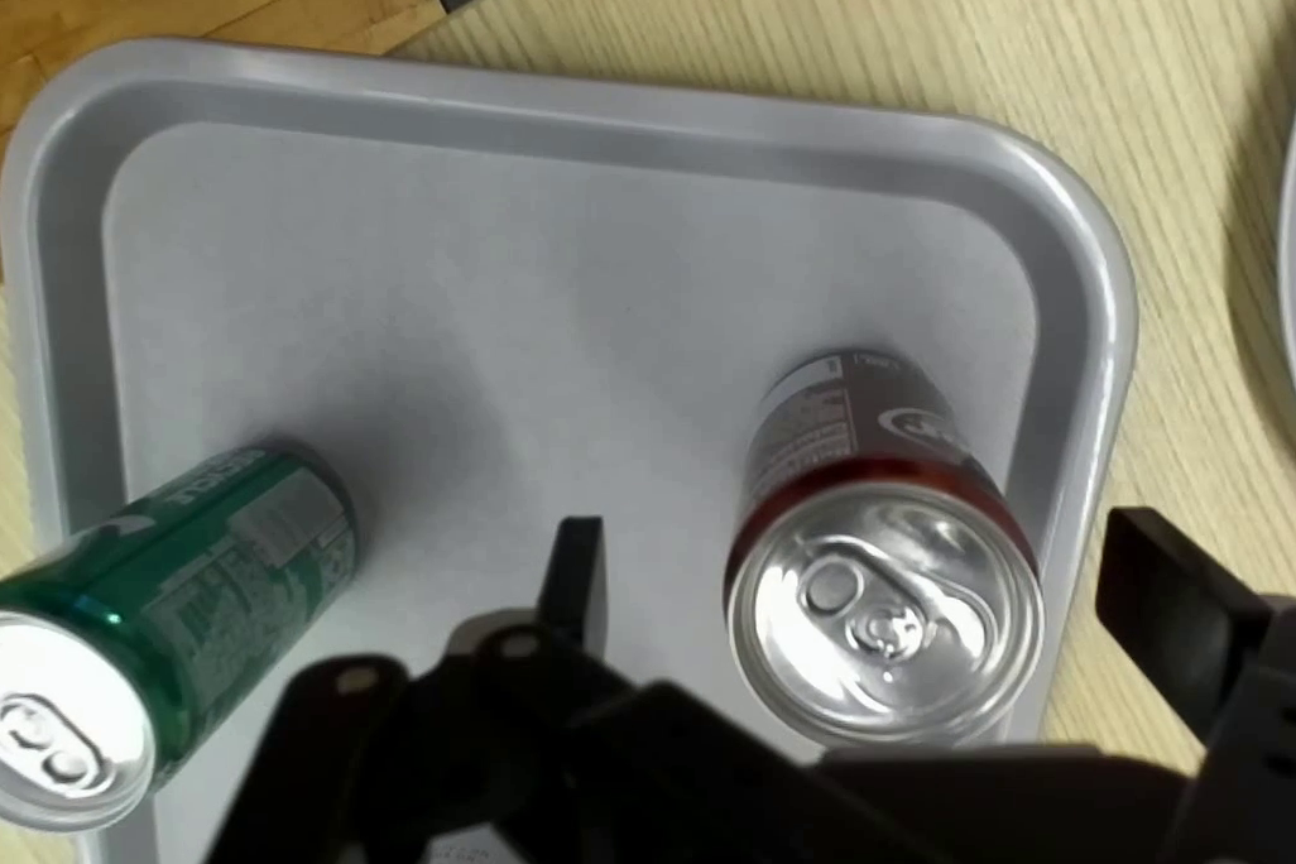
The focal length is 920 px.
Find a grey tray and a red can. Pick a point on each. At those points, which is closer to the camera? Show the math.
Grey tray: pixel (557, 239), depth ~ 24.5 cm
Red can: pixel (886, 545), depth ~ 15.1 cm
Depths: 15.1 < 24.5
Closer to the camera: red can
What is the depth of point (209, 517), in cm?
21.4
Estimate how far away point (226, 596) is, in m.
0.203
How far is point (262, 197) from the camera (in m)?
0.252
